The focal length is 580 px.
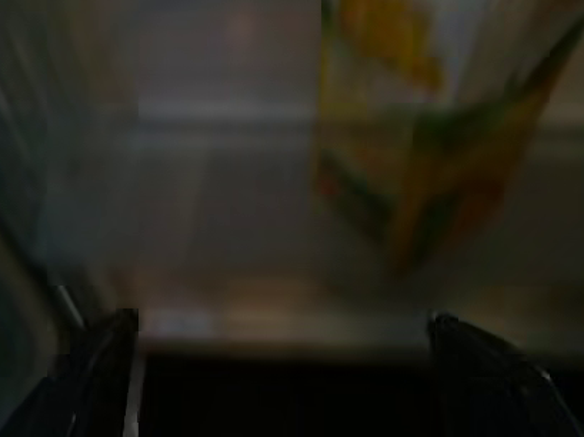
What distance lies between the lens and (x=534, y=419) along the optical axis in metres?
0.078

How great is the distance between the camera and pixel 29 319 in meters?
0.488

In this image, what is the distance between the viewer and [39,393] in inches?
3.04

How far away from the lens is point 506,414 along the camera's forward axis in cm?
8.2

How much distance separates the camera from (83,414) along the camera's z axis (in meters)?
0.074

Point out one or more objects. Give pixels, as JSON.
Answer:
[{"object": "carton", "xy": [429, 106]}]
